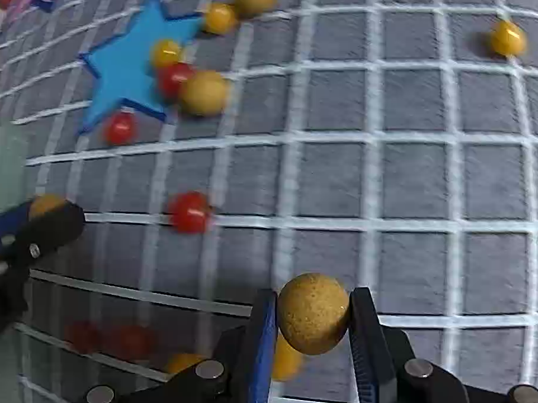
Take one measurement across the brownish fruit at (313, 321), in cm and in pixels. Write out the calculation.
Physical size ≈ 2.6 cm
Opposite edges: (313, 273), (313, 354)
Size in the image = 354 - 273 = 81 px
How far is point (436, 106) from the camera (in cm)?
17.0
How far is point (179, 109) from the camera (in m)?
0.20
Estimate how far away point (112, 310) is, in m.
0.18
